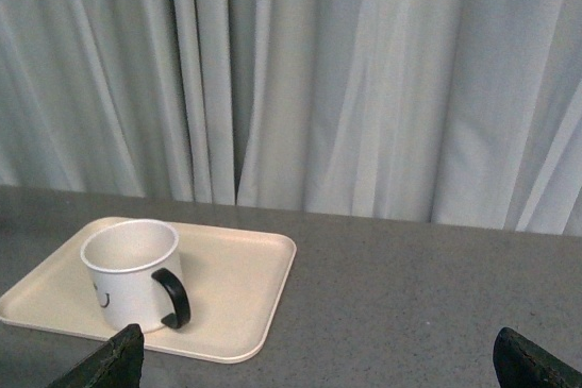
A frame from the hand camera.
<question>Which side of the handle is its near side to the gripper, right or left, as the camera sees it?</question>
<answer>right</answer>
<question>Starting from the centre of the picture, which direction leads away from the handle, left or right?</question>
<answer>right</answer>
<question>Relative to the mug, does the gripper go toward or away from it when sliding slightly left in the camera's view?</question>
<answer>toward</answer>
